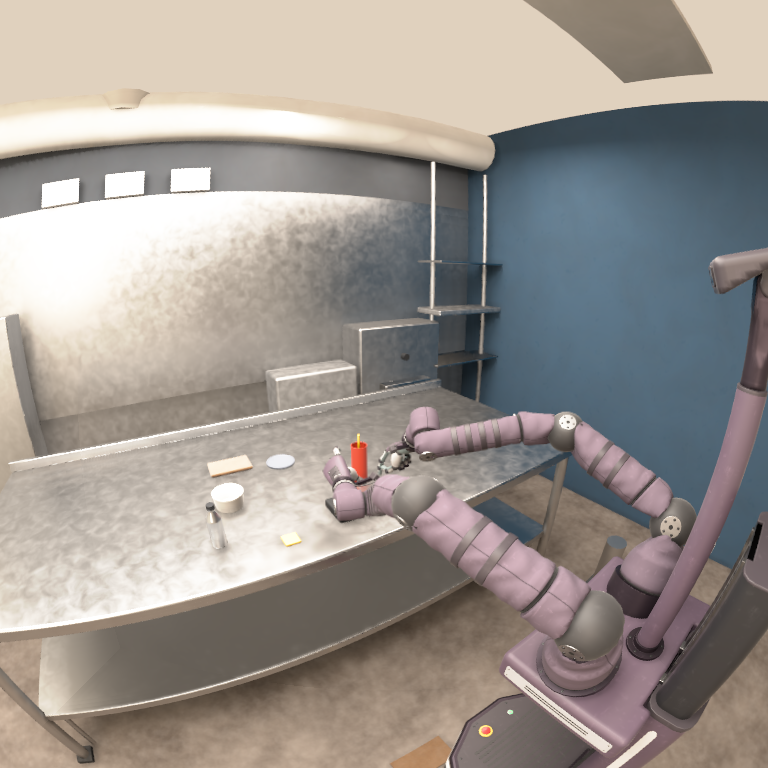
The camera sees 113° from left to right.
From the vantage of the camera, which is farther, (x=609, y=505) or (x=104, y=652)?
(x=609, y=505)

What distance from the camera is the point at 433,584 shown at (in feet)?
5.086

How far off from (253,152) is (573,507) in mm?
3385

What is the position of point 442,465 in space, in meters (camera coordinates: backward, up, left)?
(-1.560, -0.333, -0.239)

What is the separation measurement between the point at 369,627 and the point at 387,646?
0.397 meters

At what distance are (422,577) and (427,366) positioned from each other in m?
1.707

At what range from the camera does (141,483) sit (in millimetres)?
1335

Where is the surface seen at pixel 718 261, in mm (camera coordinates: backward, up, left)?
(-354, 158, -431)

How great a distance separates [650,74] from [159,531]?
118.68 inches

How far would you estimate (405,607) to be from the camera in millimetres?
1424

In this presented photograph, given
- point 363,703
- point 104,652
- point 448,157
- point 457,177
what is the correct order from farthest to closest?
point 457,177
point 448,157
point 363,703
point 104,652

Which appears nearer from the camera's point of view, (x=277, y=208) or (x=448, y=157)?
(x=277, y=208)

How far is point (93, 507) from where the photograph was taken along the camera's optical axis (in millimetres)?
1134

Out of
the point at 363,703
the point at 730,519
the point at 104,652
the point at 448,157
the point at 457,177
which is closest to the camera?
the point at 104,652

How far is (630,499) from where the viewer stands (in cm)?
72.3

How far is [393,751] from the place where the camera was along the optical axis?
40.58 inches

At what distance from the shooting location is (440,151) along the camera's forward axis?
2.624 metres

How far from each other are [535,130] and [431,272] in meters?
1.478

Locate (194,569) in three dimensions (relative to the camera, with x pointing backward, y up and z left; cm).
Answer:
(-93.2, -52.7, 53.9)

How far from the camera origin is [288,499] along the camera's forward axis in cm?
131.4

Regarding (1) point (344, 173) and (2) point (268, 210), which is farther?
(1) point (344, 173)

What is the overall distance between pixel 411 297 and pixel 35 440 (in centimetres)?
293.0

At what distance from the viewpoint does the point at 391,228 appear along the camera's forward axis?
2.864 m
